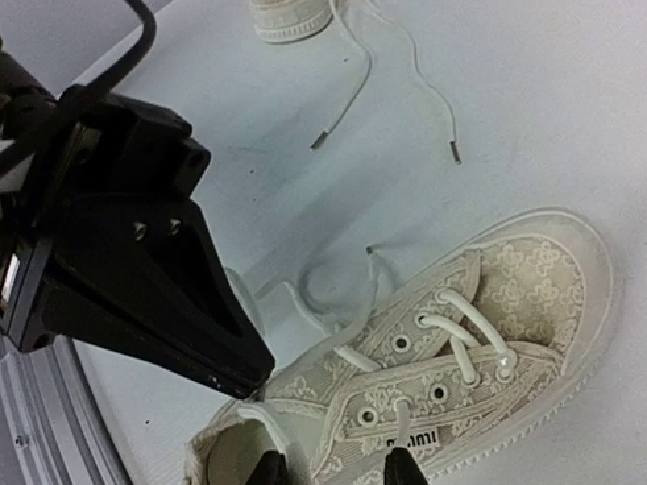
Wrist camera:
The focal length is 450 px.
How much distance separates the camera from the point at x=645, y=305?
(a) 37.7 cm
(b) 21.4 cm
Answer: b
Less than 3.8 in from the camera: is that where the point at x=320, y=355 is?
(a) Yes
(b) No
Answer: b
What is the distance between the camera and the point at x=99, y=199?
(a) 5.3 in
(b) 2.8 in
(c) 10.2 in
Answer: a
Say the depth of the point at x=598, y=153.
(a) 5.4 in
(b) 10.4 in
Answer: b
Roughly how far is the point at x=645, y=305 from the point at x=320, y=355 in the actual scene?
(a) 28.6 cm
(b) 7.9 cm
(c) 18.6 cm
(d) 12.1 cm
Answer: c
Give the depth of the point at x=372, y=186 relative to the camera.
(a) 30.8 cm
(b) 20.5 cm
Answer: a
